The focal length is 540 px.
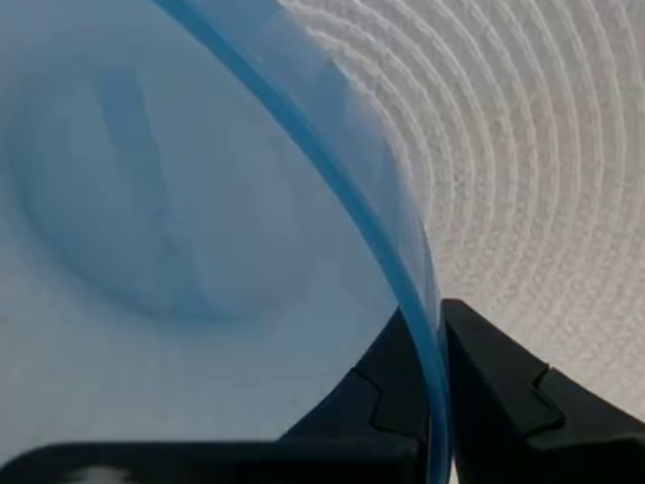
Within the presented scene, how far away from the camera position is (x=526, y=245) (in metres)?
0.153

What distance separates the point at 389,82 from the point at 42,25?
0.274 ft

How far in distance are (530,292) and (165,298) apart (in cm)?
11.3

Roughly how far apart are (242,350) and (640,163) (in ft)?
0.421

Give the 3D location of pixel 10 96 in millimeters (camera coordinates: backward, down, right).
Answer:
(-148, -37, -78)

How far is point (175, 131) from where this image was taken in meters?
0.147

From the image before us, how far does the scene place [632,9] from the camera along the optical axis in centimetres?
12.1

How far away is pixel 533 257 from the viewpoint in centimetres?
15.4

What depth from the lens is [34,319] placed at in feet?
0.585

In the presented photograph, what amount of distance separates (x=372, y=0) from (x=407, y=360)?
9.9cm

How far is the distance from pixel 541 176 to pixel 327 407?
0.105m

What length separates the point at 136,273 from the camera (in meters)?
0.175

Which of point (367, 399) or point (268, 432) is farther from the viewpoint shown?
point (268, 432)

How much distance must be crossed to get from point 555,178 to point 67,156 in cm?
13.4

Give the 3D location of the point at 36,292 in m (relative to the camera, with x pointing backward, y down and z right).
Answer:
(-0.178, 0.015, -0.086)

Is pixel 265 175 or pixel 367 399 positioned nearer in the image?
pixel 367 399

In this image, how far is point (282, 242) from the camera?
6.17 inches

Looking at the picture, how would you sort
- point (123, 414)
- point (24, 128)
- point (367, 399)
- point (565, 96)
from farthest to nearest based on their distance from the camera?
point (123, 414) → point (24, 128) → point (565, 96) → point (367, 399)

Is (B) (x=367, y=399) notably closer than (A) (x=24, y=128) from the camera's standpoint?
Yes

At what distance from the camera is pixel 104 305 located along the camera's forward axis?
0.183 meters

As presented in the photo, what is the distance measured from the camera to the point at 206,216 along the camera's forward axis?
159 millimetres

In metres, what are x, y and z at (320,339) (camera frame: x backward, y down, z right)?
(-0.163, 0.029, 0.000)

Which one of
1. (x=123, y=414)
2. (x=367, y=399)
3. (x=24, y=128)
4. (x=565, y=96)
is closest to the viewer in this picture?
(x=367, y=399)
